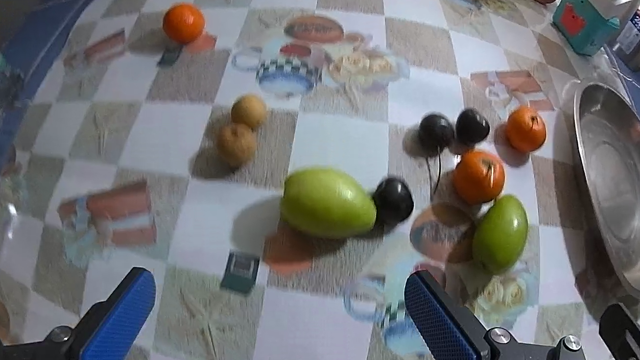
Which way does the orange located at 183,21 travel if it's shoved inward, toward the photo's middle, right or left? -> right
If a printed copy of the photo were rotated by 180 degrees twice, where would the orange located at 183,21 be, left or right? -> left
